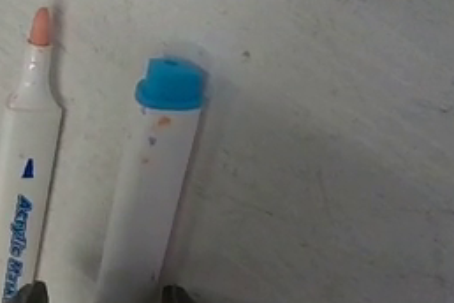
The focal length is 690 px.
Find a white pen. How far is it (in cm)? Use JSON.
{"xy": [169, 94], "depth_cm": 12.5}
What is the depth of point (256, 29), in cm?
12.1
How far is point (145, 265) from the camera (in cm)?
14.8
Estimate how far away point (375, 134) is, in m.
0.116
